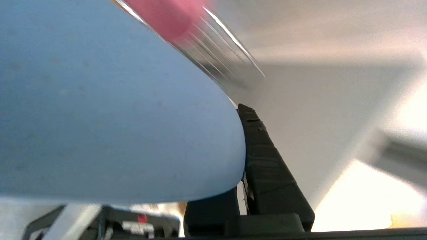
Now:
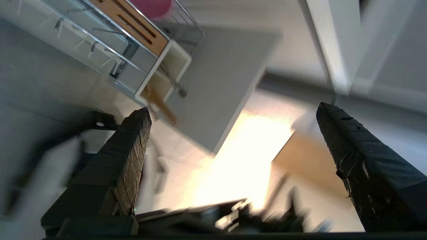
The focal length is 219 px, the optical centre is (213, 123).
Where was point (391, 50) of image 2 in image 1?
out of view
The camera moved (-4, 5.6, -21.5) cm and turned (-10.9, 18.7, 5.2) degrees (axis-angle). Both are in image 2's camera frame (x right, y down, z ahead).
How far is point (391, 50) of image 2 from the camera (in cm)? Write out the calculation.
In image 1: out of view, so can't triangulate
Depth by eye ≈ 59.1 cm
